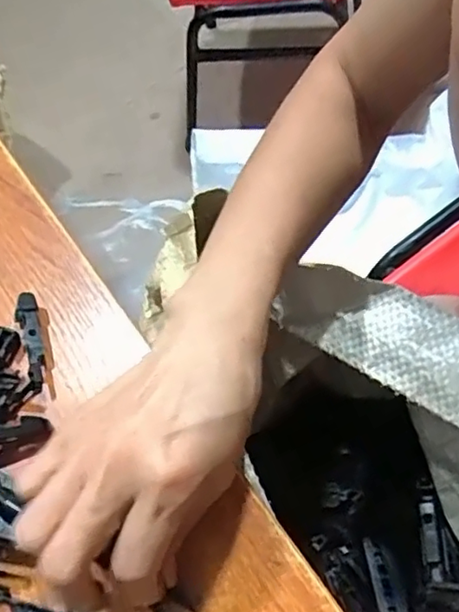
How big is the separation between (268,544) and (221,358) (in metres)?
0.088

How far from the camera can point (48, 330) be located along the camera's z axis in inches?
13.53

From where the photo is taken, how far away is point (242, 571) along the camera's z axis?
0.889 feet

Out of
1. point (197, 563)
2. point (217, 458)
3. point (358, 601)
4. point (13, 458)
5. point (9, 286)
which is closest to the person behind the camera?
point (217, 458)

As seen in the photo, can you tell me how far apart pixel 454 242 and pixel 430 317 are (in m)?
0.228

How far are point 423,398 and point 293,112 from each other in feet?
0.595

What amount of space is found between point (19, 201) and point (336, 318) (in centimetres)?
21.5

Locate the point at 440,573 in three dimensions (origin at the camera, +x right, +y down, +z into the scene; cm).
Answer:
(14.2, 18.0, 40.6)

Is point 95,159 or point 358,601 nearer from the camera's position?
point 358,601

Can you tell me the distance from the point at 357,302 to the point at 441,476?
132mm

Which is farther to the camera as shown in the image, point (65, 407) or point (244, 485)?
point (65, 407)

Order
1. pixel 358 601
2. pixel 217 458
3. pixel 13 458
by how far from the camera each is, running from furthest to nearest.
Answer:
1. pixel 358 601
2. pixel 13 458
3. pixel 217 458

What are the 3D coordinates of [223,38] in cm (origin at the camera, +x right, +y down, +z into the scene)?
(-1.4, -61.0, 138.2)

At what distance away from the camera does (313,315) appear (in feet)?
1.281

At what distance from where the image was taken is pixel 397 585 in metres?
0.406

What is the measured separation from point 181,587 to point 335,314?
18.7 cm

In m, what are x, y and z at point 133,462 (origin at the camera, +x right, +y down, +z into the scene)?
(-0.035, 0.057, 0.225)

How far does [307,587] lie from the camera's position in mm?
264

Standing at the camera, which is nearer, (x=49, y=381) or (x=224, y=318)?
(x=224, y=318)

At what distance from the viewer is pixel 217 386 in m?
0.252

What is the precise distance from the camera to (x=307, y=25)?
55.31 inches

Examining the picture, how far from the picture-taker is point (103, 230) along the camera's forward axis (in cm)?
89.9

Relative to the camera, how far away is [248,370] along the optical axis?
0.265 meters
